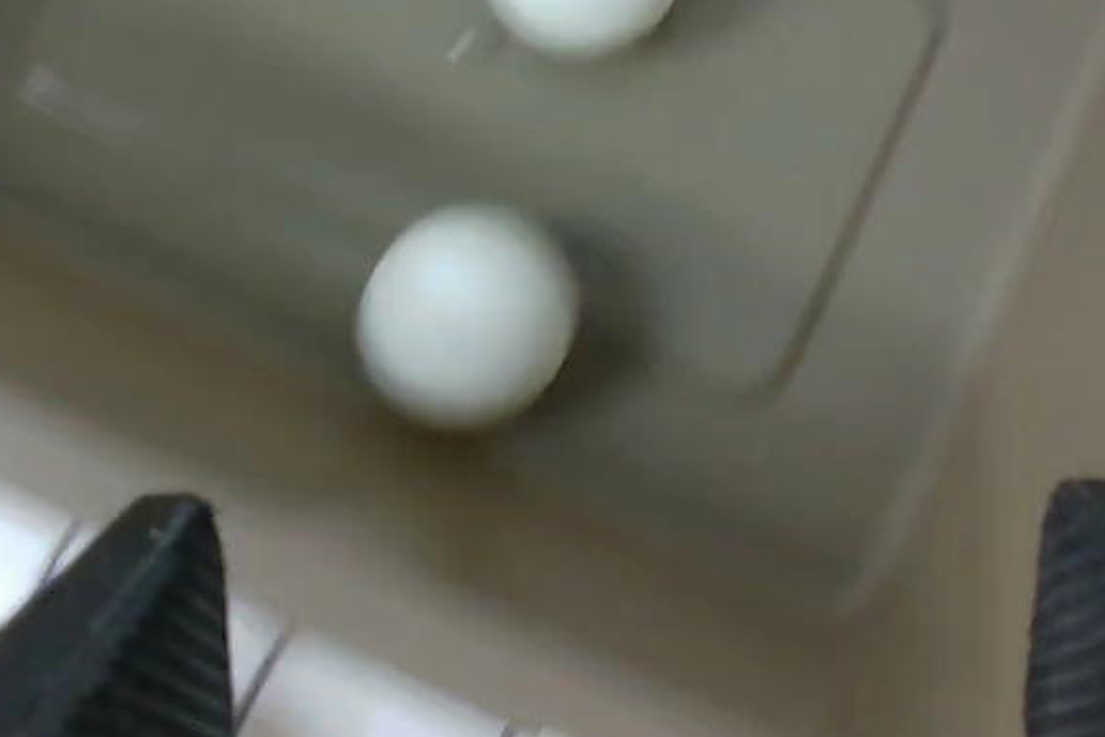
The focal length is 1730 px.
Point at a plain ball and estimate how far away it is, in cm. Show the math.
Pixel: (473, 290)
Opposite edges: (384, 400), (548, 236)
Span in the image = √((548 - 384)² + (400 - 236)²) = 232 px
True span ≈ 4.3 cm
Depth = focal length × true span / span in the image = 1730 × 4.3 / 232 = 32.1 cm
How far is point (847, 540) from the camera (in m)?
0.334
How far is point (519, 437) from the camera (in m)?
0.337
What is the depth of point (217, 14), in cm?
35.0
